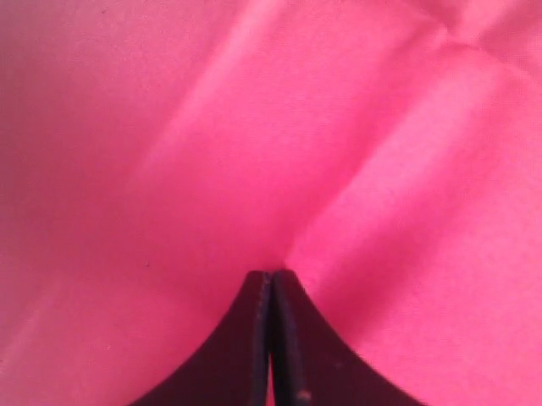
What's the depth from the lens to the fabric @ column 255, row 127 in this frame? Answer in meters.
Approx. 0.12 m

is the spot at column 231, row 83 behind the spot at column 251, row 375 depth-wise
Yep

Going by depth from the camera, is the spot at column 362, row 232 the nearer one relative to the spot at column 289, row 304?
Nope

